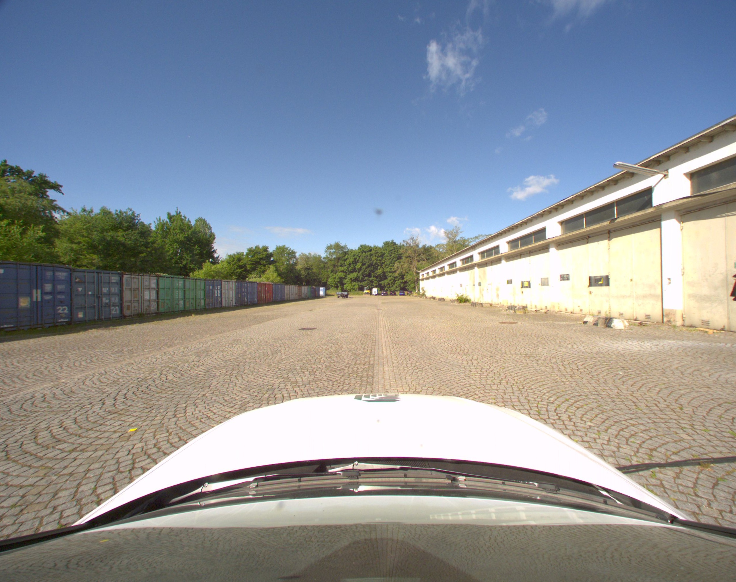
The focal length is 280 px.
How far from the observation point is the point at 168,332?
10.5 meters

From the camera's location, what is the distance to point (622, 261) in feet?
36.0

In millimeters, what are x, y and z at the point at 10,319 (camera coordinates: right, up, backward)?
(-13593, -1106, -10306)

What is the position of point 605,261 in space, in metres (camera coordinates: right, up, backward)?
(9.96, 1.20, -11.79)

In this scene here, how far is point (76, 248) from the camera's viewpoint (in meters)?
38.0

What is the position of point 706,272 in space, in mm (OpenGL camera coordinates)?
(9911, 497, -8191)

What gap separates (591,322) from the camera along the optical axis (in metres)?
9.43

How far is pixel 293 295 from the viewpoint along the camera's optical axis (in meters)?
47.0

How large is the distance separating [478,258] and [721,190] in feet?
63.4

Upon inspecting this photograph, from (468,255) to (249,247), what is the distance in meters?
62.6

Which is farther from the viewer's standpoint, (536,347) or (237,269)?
(237,269)

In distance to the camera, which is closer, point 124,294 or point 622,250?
point 622,250

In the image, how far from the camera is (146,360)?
634 cm

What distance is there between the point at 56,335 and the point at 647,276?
21199 millimetres

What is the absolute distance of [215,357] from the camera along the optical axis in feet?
20.6

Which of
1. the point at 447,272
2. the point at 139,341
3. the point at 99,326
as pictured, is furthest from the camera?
the point at 447,272

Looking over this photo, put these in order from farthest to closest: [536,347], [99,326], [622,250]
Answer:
[99,326]
[622,250]
[536,347]

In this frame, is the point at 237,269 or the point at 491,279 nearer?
the point at 491,279

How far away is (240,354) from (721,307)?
13.2 metres

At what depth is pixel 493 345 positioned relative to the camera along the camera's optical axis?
6.99 meters

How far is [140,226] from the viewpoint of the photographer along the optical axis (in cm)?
3705

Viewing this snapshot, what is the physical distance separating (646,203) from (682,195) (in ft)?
4.38

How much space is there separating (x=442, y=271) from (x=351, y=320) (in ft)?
91.1
